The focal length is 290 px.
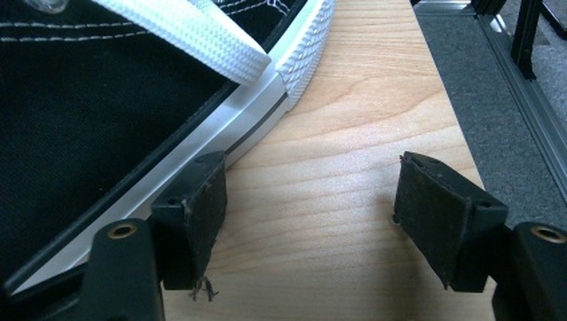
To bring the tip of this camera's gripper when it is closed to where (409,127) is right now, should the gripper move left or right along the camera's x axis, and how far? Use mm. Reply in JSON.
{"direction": "right", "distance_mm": 46}

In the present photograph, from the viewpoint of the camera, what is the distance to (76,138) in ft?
0.235

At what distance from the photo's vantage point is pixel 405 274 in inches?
3.79

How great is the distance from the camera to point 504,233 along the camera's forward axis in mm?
63

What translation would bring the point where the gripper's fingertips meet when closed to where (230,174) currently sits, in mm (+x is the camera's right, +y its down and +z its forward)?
(-29, -1, 2)

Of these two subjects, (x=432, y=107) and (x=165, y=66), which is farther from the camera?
(x=432, y=107)

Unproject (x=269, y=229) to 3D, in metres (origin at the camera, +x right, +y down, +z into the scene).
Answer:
(-0.005, 0.025, 0.104)

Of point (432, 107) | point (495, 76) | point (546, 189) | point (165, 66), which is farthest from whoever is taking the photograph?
point (495, 76)

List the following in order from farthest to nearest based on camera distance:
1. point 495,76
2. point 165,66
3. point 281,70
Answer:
point 495,76 > point 281,70 > point 165,66

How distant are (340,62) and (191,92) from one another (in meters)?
0.084

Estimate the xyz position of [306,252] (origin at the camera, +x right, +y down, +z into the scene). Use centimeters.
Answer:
(0.8, 3.2, 10.0)

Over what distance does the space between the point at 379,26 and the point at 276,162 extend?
10.0 centimetres

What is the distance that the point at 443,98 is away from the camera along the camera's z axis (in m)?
0.133

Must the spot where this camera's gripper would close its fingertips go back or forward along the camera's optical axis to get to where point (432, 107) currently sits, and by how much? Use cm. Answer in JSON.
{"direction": "forward", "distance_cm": 1.8}

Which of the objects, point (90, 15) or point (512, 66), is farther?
point (512, 66)

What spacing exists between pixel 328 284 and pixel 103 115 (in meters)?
0.083

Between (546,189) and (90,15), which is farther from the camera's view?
(546,189)

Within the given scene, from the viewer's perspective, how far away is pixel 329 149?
12.0 centimetres

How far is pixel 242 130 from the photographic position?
0.105 metres

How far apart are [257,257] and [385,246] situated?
4.5 cm

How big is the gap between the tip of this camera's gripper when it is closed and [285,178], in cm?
0.8

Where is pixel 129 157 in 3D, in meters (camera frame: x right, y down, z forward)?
(-0.043, -0.001, 0.080)

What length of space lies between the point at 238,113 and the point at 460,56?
1.202m

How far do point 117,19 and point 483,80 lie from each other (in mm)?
1187

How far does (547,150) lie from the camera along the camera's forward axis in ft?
2.801

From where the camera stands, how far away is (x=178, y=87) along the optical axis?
0.085 meters

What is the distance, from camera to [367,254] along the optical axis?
3.91 inches
